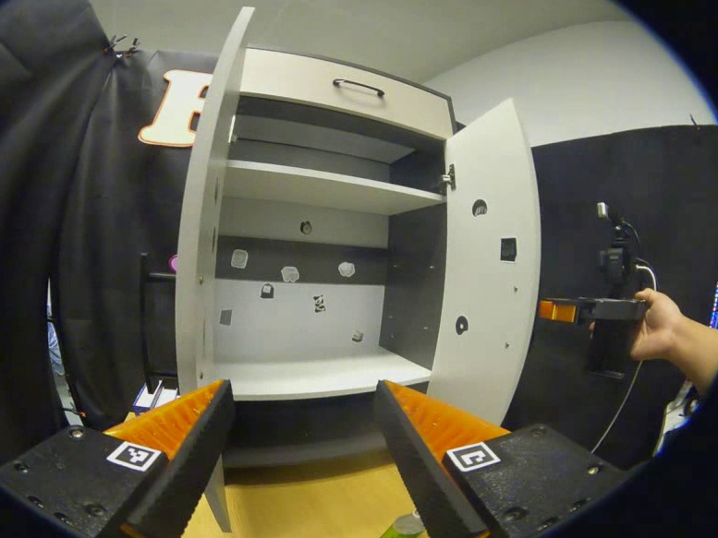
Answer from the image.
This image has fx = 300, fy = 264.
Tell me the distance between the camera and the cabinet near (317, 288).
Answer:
The scene depth at the cabinet near (317, 288) is 76.1 cm.
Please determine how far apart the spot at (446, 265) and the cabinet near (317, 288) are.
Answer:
The straight-line distance between the spot at (446, 265) and the cabinet near (317, 288) is 33.7 cm.
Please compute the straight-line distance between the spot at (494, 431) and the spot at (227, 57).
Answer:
A string stretched from the spot at (494, 431) to the spot at (227, 57) would measure 33.9 cm.
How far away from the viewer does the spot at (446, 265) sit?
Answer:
The distance between the lens and the spot at (446, 265) is 61.2 cm.
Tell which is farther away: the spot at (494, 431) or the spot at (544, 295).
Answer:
Given the spot at (494, 431) and the spot at (544, 295), the farther one from the lens is the spot at (544, 295).
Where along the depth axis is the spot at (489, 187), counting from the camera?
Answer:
The spot at (489, 187) sits 50.4 cm from the camera.
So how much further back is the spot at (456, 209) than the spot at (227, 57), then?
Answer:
Along the viewing axis, the spot at (456, 209) lies beyond the spot at (227, 57) by 41.1 cm.
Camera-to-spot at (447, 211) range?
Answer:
From the lens, the spot at (447, 211) is about 62.1 cm away.
